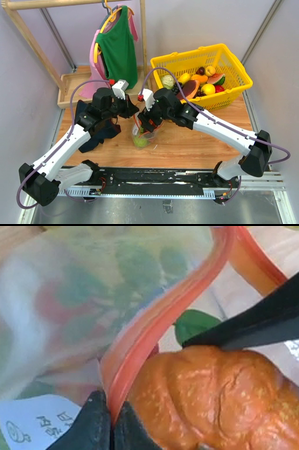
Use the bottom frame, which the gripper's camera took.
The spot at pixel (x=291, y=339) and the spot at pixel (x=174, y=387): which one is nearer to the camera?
the spot at pixel (x=174, y=387)
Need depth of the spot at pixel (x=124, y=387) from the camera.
122 mm
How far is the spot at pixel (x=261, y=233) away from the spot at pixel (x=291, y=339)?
395 mm
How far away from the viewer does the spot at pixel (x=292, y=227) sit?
228 mm
